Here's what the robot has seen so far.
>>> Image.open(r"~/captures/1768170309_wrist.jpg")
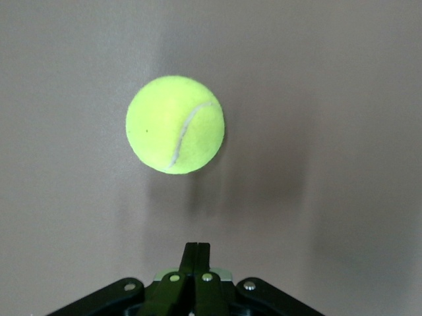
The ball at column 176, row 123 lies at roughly 156 mm from the camera.
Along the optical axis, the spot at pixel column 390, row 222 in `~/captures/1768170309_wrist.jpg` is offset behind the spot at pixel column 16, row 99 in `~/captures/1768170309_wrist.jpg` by 45 mm.
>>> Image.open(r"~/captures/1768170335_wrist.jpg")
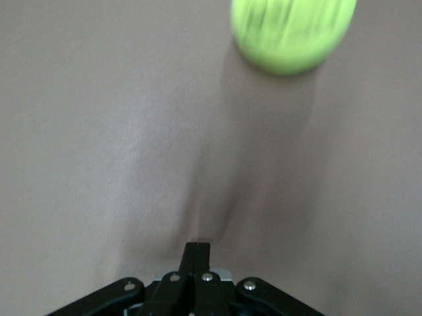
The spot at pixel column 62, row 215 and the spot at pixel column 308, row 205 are 156 mm apart.
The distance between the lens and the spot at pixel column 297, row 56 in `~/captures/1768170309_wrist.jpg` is 209 mm.
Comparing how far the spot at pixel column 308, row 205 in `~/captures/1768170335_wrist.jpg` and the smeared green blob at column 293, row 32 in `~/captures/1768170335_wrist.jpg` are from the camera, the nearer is the smeared green blob at column 293, row 32 in `~/captures/1768170335_wrist.jpg`.
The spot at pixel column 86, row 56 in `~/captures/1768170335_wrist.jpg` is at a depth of 159 mm.
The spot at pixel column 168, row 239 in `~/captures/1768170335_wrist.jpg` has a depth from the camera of 161 mm.
